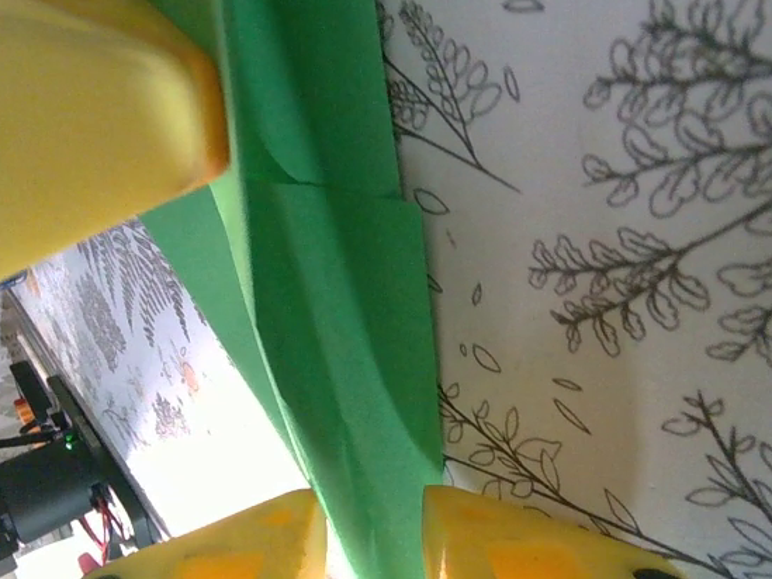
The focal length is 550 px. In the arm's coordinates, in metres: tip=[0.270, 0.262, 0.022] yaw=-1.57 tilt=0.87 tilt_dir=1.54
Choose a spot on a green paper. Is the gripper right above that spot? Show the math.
Green paper: at (297, 253)
Spot straight below the gripper: (386, 504)
Gap right in the picture ≈ -0.012 m
Gap up in the picture ≈ 0.045 m
Picture right, in the arm's axes = (cos(yaw), sin(yaw)) = (cos(-1.57), sin(-1.57)) = (0.001, -1.000)
Picture up, in the arm's axes = (-sin(yaw), cos(yaw)) = (1.000, 0.001)
Move = gap right × picture right + gap up × picture up = -0.012 × (0.001, -1.000) + 0.045 × (1.000, 0.001) = (0.045, 0.012) m
New position = tip + move = (0.270, 0.262) + (0.045, 0.012) = (0.315, 0.274) m
Distance to move = √(0.045² + 0.012²) = 0.047 m
Lined up (within 0.02 m)? 0.047 ≥ 0.02, so no
